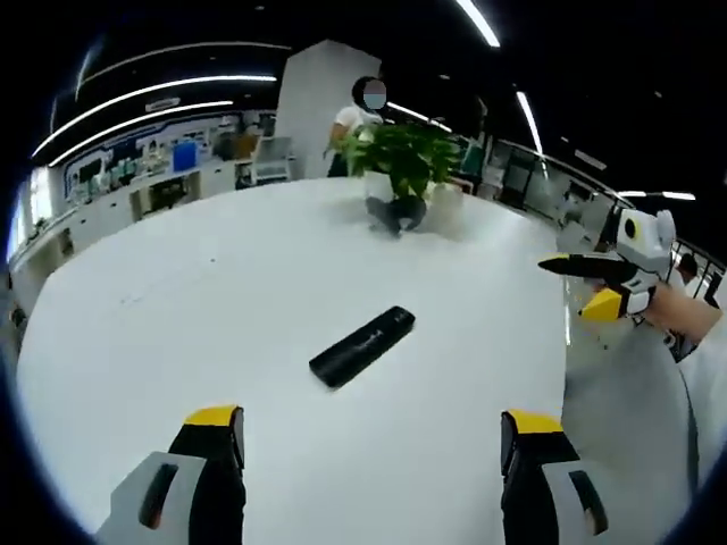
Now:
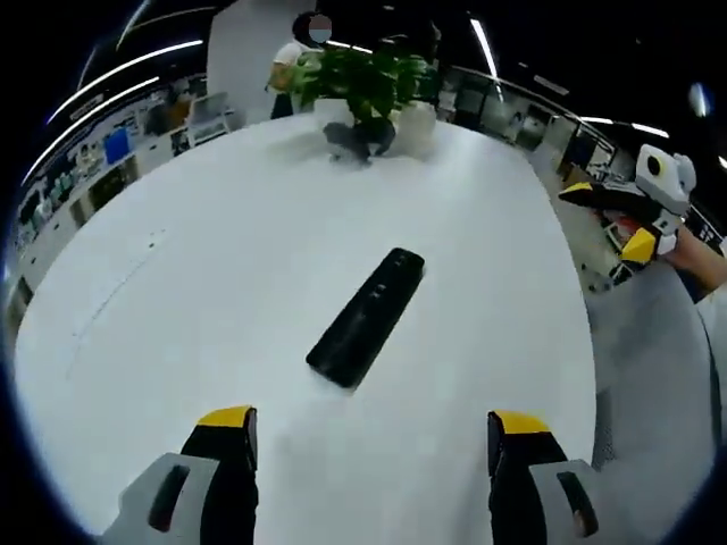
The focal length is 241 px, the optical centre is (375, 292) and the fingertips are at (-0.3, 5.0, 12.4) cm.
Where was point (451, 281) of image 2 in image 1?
[436, 335]
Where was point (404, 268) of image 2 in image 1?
[400, 323]
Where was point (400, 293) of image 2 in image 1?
[389, 339]
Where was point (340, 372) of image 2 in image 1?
[330, 375]
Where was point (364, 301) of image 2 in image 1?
[362, 337]
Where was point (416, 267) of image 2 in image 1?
[408, 323]
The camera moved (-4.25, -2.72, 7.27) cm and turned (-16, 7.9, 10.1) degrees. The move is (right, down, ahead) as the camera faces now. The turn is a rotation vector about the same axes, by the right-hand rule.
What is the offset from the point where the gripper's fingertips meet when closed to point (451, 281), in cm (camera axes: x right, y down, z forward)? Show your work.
In image 1: (436, 335)
Lens distortion: small
With the camera's turn undone = (436, 335) rotated by (16, -7.9, -10.1) degrees = (402, 259)
Shift in x = 402 − 451 = -49 px
Pixels from centre = 402 − 375 = 27 px
Depth = (focal length × move right − pixels from centre × move ahead) ÷ shift = (241 × (-4.25) − 27 × 7.27) ÷ (-49) = (-1024.25 − 196.29) ÷ (-49) = -1220.54 ÷ (-49) = 24.9 cm
Right of the camera ≈ 8.1 cm
Down from the camera ≈ -1.2 cm
Offset = (right, down, depth) − fingertips = (8.1, -1.2, 24.9) − (-0.3, 5.0, 12.4) = (8.4, -6.2, 12.5) cm
Between the fingers? no
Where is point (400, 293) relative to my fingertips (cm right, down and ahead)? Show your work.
In image 1: (389, 339)
Lens distortion: small
With the camera's turn undone = (389, 339) rotated by (16, -7.9, -10.1) degrees = (358, 271)
Shift in x = 358 − 400 = -42 px
Pixels from centre = 358 − 375 = -17 px
Depth = (focal length × move right − pixels from centre × move ahead) ÷ shift = (241 × (-4.25) − (-17) × 7.27) ÷ (-42) = (-1024.25 − (-123.59)) ÷ (-42) = -900.66 ÷ (-42) = 21.4 cm
Right of the camera = (x − centre x) × depth ÷ focal length = (400 − 375) × 21.4 ÷ 241 = 2.2 cm
Down from the camera = (y − centre y) × depth ÷ focal length = (293 − 292) × 21.4 ÷ 241 = 0.1 cm
Offset = (right, down, depth) − fingertips = (2.2, 0.1, 21.4) − (-0.3, 5.0, 12.4) = (2.5, -4.9, 9.0) cm
Between the fingers? no
